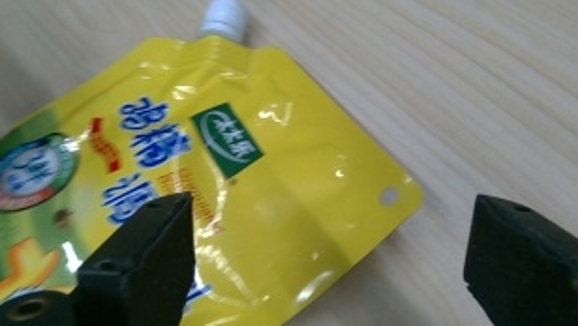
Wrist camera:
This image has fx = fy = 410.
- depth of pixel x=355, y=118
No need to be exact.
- 0.19m
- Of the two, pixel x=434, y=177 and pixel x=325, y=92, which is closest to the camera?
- pixel x=434, y=177
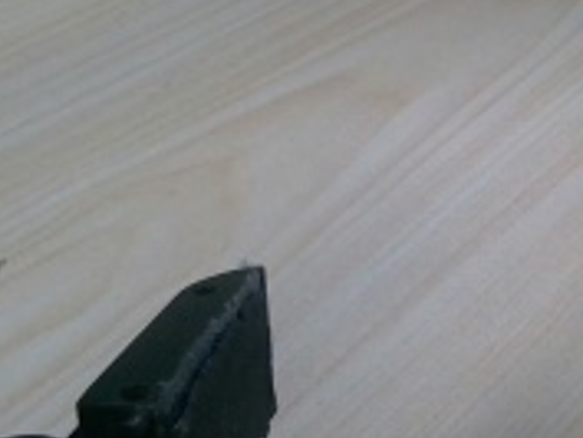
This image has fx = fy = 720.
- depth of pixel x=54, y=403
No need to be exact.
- 0.17m
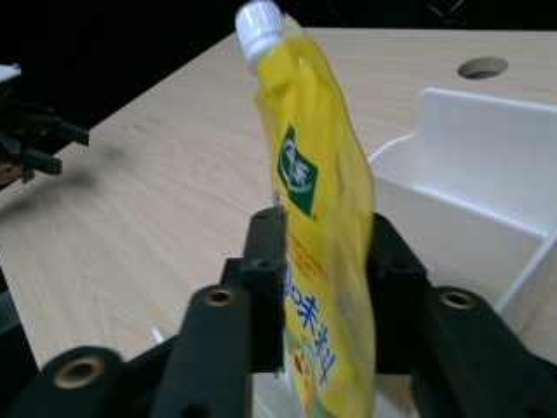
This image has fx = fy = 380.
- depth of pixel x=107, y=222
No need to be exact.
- 0.45m
